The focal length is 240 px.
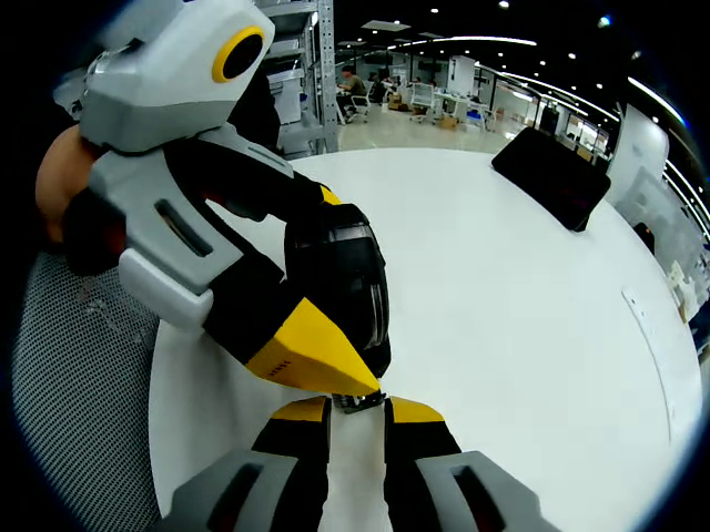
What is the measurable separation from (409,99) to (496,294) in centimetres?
486.4

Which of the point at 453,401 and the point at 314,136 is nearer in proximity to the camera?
the point at 453,401

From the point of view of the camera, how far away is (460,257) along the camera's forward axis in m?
0.22

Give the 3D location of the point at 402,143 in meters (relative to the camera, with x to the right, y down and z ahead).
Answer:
(0.546, -1.708, 2.497)

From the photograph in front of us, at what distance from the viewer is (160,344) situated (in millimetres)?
159

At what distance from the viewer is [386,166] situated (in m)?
0.36

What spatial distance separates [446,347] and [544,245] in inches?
8.20

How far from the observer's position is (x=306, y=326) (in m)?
0.07

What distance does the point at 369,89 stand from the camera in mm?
3516

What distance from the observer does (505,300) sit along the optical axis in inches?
7.14

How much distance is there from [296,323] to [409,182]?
313 mm

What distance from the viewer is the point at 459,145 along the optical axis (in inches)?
100.90

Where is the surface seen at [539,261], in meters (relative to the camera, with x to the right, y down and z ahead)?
(0.209, -0.025, 0.211)

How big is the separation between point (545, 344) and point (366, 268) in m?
0.18

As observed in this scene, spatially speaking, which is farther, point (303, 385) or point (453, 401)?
point (453, 401)

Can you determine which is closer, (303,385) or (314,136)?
(303,385)

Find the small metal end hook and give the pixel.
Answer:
[357, 399]

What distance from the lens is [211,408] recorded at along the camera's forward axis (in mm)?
128
